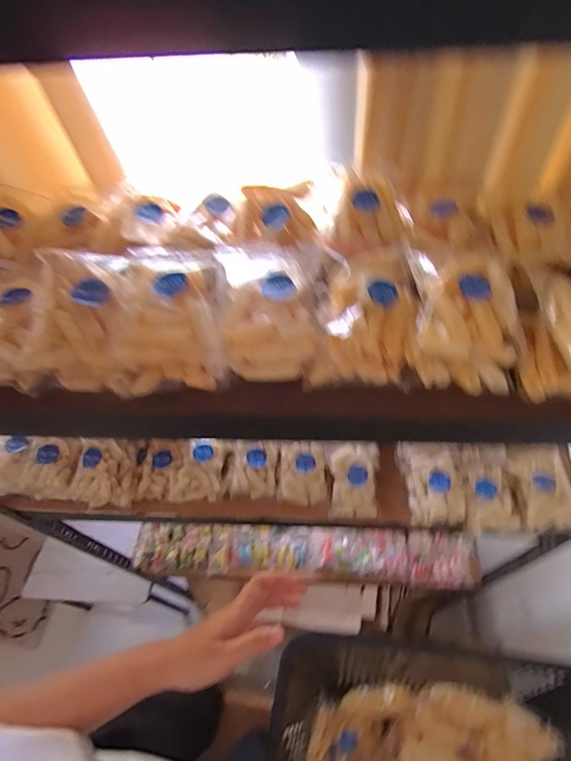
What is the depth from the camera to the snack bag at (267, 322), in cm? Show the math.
Edge pixels: (267, 247), (267, 382)
Real span parallel to the image plane ≈ 12.5 cm
Apparent span = 382 - 247 = 135 px
Focal length ≈ 400 px
Depth = focal length * real span / apparent span = 400 * 12.5 / 135 = 37.0 cm
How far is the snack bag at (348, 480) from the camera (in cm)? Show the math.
Edge pixels: (351, 442), (351, 519)
Real span parallel to the image plane ≈ 11.4 cm
Apparent span = 519 - 442 = 77 px
Depth = focal length * real span / apparent span = 400 * 11.4 / 77 = 59.2 cm
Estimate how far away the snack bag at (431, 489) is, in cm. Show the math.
Edge pixels: (431, 443), (431, 526)
Real span parallel to the image plane ≈ 12.3 cm
Apparent span = 526 - 443 = 83 px
Depth = focal length * real span / apparent span = 400 * 12.3 / 83 = 59.3 cm
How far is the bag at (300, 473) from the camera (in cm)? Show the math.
Edge pixels: (303, 441), (303, 506)
Real span parallel to the image plane ≈ 9.7 cm
Apparent span = 506 - 441 = 65 px
Depth = focal length * real span / apparent span = 400 * 9.7 / 65 = 59.7 cm
